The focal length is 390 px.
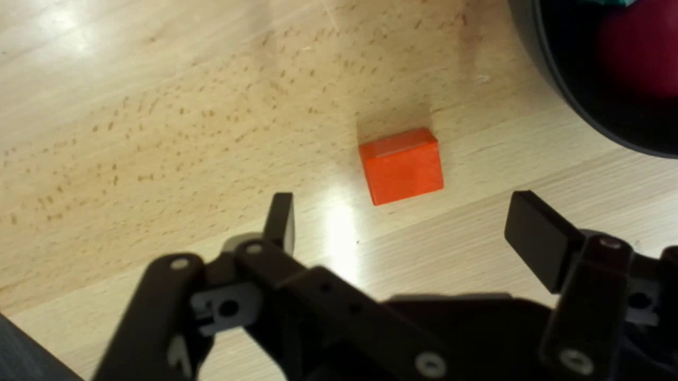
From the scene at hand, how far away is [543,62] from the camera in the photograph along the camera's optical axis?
126mm

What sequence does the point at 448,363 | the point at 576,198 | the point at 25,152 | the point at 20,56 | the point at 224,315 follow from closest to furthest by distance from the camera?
the point at 448,363, the point at 224,315, the point at 20,56, the point at 25,152, the point at 576,198

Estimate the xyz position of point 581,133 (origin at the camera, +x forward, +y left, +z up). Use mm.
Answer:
(210, -130, 32)

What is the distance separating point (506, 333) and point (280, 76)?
145mm

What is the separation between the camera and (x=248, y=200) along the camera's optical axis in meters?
0.214

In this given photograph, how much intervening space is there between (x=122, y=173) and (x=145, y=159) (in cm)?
1.5

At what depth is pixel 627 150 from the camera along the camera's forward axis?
0.218m

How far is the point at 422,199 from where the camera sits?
0.223 metres

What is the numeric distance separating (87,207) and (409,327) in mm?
200

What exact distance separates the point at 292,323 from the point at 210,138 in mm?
127

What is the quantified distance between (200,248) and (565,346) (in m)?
0.199

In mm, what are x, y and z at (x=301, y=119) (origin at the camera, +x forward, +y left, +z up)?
(193, 20, 36)

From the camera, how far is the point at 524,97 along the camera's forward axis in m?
0.197

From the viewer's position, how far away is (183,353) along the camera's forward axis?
7.9cm

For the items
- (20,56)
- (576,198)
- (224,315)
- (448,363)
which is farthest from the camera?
(576,198)

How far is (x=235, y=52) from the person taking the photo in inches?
6.90

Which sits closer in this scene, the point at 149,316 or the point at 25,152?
the point at 149,316

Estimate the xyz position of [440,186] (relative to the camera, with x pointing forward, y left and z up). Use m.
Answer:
(0.197, -0.051, 0.003)

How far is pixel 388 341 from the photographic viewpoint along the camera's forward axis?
71 millimetres

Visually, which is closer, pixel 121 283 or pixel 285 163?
pixel 285 163

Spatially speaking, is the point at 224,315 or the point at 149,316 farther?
the point at 224,315

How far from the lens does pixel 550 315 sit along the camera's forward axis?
0.082 meters

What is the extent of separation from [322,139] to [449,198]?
8.2cm
